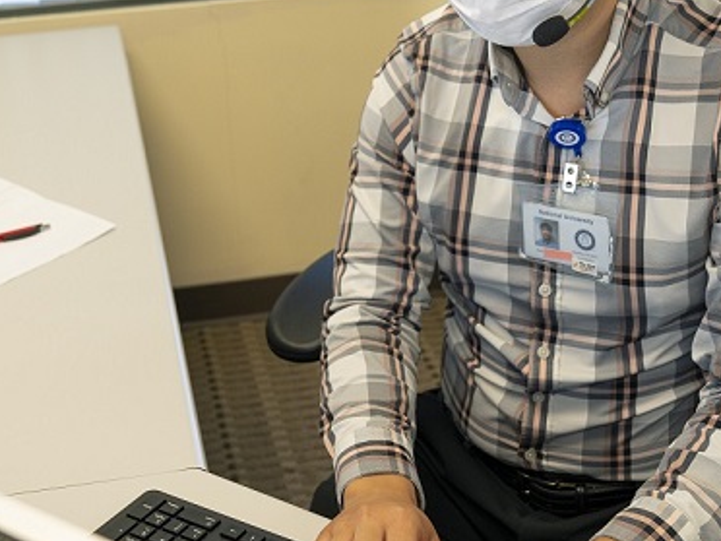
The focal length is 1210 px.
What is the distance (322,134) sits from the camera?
2.55 meters

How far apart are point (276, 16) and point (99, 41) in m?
0.38

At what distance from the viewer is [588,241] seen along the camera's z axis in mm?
1154

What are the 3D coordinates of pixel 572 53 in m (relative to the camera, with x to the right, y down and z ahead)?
(0.20, -0.21, 1.16)

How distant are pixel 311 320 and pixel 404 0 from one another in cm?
130

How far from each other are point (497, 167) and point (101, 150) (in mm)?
759

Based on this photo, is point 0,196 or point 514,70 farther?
point 0,196

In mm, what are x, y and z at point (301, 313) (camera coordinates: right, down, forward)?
(-63, 44, 1297)

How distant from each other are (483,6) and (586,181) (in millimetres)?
193

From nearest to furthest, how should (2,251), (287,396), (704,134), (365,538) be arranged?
(365,538), (704,134), (2,251), (287,396)

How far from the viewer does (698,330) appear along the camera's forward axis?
1.16 metres

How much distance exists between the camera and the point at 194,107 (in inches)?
96.8

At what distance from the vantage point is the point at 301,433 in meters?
2.30

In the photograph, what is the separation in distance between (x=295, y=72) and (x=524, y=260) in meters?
1.36

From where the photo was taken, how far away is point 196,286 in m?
2.65

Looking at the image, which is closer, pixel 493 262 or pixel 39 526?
pixel 39 526

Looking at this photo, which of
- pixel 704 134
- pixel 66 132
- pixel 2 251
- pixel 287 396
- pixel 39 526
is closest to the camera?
pixel 39 526

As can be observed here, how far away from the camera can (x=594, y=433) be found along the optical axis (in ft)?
4.07

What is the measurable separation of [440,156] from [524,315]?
0.59 ft

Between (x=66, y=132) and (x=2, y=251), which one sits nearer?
(x=2, y=251)

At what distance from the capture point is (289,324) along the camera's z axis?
128 centimetres

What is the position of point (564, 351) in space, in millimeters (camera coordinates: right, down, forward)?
(200, 78, 1213)

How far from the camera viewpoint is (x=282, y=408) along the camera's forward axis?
7.82 ft
